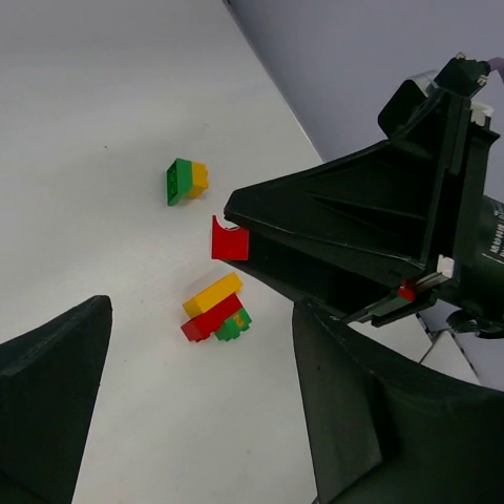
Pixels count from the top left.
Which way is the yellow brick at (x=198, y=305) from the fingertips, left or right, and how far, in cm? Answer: 1.1 cm to the left
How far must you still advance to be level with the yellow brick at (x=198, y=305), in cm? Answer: approx. 15.0 cm
